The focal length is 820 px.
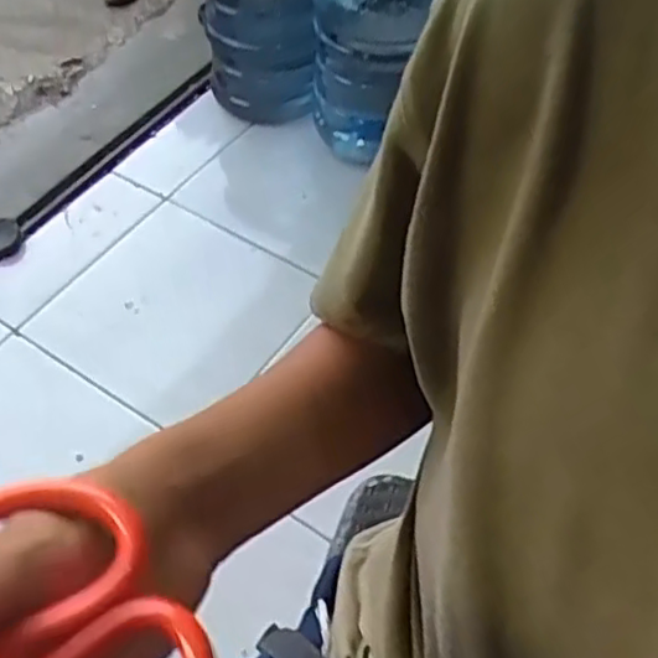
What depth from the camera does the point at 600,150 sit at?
8.09 inches

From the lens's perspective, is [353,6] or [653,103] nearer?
[653,103]

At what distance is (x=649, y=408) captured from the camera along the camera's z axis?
0.696ft

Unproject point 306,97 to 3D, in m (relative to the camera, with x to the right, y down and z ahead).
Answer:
(-0.048, -0.493, 1.718)

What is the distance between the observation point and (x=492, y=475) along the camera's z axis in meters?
0.26

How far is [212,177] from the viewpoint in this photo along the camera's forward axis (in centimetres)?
164.8

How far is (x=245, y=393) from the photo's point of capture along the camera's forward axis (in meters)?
0.35

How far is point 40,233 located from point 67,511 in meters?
1.44

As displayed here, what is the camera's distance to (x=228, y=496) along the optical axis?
0.31 meters

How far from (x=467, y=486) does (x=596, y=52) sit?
0.14 metres

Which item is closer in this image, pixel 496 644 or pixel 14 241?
pixel 496 644

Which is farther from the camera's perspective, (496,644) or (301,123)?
(301,123)

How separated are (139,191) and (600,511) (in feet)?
5.04

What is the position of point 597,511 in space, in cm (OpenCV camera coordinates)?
(7.4, 5.0, 23.0)

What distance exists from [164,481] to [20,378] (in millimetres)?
1185

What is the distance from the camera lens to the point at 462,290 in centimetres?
27.1

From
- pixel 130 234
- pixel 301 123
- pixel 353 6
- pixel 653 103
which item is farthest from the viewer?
pixel 301 123

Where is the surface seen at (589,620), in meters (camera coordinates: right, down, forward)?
(0.076, 0.086, 0.248)

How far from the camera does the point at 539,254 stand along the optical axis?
0.726 ft

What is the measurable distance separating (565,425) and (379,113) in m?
1.42

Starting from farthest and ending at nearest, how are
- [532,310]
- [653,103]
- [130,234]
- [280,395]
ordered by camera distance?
[130,234] > [280,395] > [532,310] > [653,103]

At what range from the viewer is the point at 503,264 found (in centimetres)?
22.7
